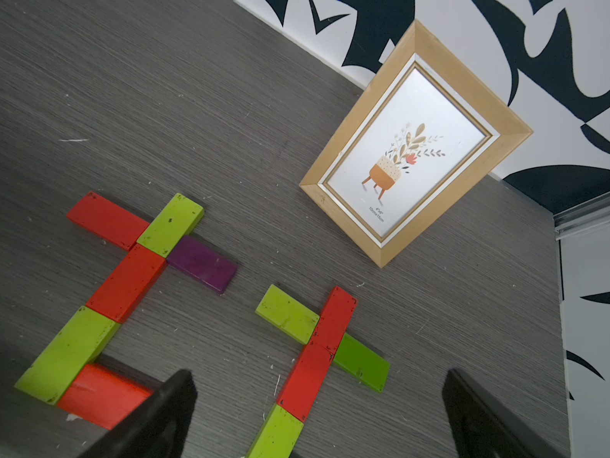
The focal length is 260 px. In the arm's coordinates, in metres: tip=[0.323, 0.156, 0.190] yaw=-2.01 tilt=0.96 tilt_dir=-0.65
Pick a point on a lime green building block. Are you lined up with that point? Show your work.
Lime green building block: pixel (272, 447)
Where the gripper would land, going straight down: (271, 376)
Gap right in the image ~ 0.004 m
Gap up in the image ~ -0.049 m
Image right, in the arm's axes = (cos(yaw), sin(yaw)) = (cos(-2.01), sin(-2.01)) = (-0.425, -0.905)
Image up, in the arm's axes = (-sin(yaw), cos(yaw)) = (0.905, -0.425)
Move = gap right * image right + gap up * image up = 0.004 * (-0.425, -0.905) + (-0.049) * (0.905, -0.425) = (-0.046, 0.017) m
New position = tip + move = (0.323, 0.156) + (-0.046, 0.017) = (0.277, 0.173) m
Distance to move = sqrt((-0.046)**2 + 0.017**2) = 0.049 m
Lined up (within 0.02 m)? 0.049 >= 0.02, so no
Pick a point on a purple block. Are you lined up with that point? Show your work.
Purple block: pixel (192, 257)
Where the gripper would land, going straight down: (271, 376)
Gap right in the image ~ -0.087 m
Gap up in the image ~ 0.094 m
Image right, in the arm's axes = (cos(yaw), sin(yaw)) = (cos(-2.01), sin(-2.01)) = (-0.425, -0.905)
Image up, in the arm's axes = (-sin(yaw), cos(yaw)) = (0.905, -0.425)
Move = gap right * image right + gap up * image up = -0.087 * (-0.425, -0.905) + 0.094 * (0.905, -0.425) = (0.122, 0.039) m
New position = tip + move = (0.323, 0.156) + (0.122, 0.039) = (0.445, 0.195) m
Distance to move = sqrt(0.122**2 + 0.039**2) = 0.128 m
Lined up (within 0.02 m)? 0.128 >= 0.02, so no
